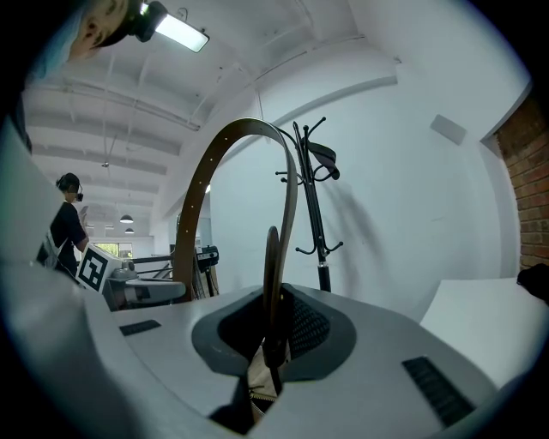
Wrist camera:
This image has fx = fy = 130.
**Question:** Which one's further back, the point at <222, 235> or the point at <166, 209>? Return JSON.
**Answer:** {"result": "point at <166, 209>"}

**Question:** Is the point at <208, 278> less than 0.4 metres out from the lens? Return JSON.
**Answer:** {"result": false}

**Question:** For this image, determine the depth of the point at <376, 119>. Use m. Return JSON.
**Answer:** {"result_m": 0.62}

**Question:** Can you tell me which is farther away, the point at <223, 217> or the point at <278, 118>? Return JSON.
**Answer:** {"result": "point at <223, 217>"}

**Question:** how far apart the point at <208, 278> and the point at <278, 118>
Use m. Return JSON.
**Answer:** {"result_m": 1.52}

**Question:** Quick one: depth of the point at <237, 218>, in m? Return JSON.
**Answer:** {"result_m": 1.26}

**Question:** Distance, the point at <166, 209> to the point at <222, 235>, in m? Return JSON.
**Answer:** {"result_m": 2.76}

